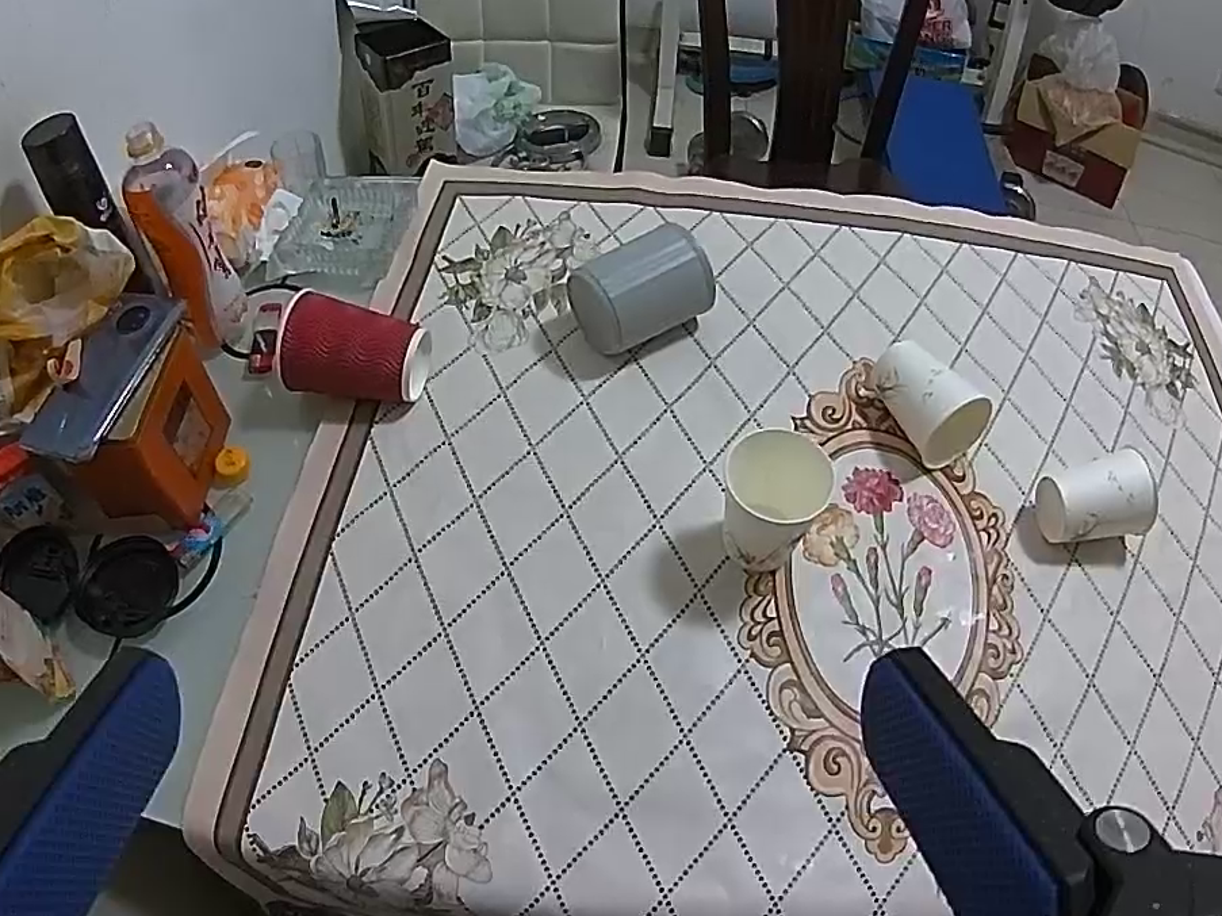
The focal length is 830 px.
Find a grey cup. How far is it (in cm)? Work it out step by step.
Position in the image: (642, 291)
Endpoints: (576, 322), (708, 260)
Apparent span = √((708 − 576)² + (322 − 260)²) = 146 px
True span ≈ 12.3 cm
Depth = focal length × true span ÷ apparent span = 830 × 12.3 ÷ 146 = 69.9 cm
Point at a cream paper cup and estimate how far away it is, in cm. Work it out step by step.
Position in the image: (774, 497)
Endpoints: (778, 429), (778, 567)
Apparent span = 567 − 429 = 138 px
True span ≈ 9.4 cm
Depth = focal length × true span ÷ apparent span = 830 × 9.4 ÷ 138 = 56.5 cm
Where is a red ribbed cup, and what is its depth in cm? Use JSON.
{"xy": [355, 345], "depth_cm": 65.2}
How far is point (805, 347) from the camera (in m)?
0.704
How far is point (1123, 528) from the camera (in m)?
0.517
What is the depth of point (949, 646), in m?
0.519
